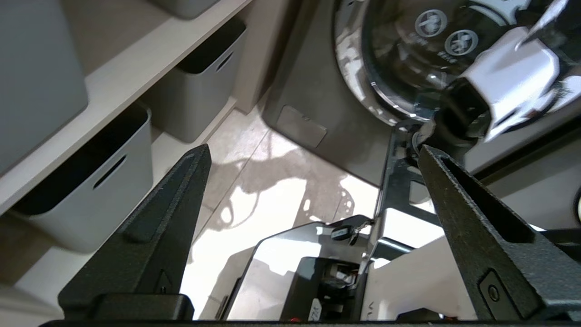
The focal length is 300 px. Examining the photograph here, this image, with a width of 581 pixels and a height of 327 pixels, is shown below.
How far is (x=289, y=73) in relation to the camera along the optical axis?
83.8cm

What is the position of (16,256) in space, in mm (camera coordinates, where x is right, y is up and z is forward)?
(-609, -203, 661)

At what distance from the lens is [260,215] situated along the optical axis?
3.078ft

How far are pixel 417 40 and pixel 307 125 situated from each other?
1.330ft

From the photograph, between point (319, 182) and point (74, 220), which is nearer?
point (74, 220)

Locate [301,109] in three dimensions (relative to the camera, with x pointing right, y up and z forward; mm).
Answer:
(35, 174, 926)

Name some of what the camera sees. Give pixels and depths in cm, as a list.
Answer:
- floor tiles (272, 181): 101.4 cm

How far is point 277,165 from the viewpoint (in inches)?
41.29

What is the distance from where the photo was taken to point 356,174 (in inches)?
43.67

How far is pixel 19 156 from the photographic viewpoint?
35.2 centimetres

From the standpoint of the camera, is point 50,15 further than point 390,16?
No

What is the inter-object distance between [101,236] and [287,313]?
422mm

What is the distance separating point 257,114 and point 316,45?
1.450 ft

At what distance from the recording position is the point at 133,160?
0.60 metres

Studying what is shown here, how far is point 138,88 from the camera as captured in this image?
0.50m

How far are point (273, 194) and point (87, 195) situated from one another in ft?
1.86

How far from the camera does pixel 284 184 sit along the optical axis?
1020mm
